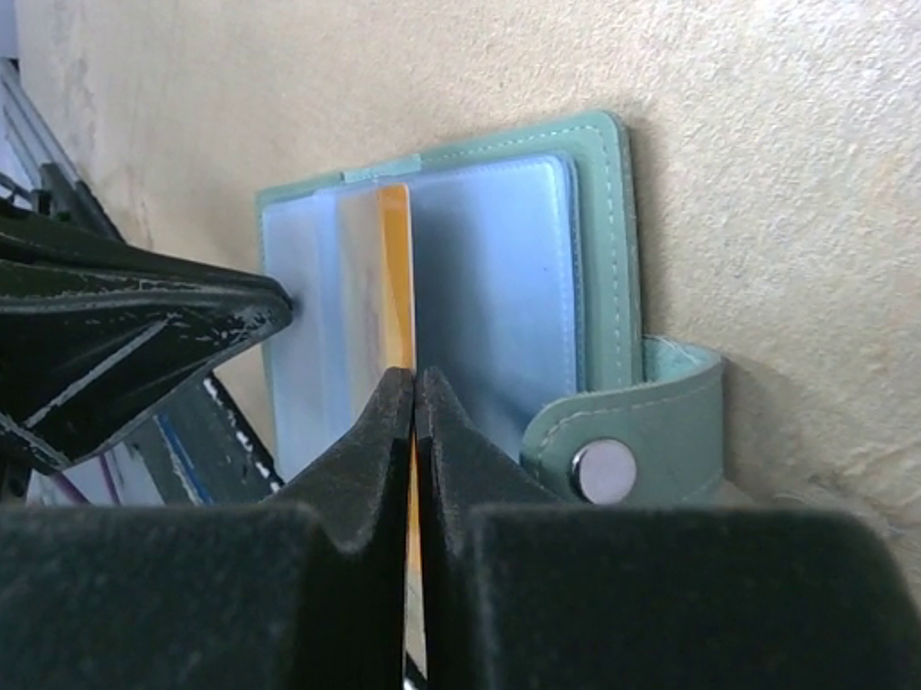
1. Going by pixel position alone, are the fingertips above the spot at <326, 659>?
Yes.
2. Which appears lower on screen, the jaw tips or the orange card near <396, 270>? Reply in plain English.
In the picture, the jaw tips appear lower than the orange card near <396, 270>.
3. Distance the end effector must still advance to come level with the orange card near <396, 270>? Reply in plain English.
Counting only the direction the gripper points, the orange card near <396, 270> is ahead of the jaw tips by 2.3 cm.
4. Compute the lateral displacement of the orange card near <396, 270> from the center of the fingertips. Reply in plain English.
Laterally, the orange card near <396, 270> lies away from the gripper tips by 0.4 cm to the left.
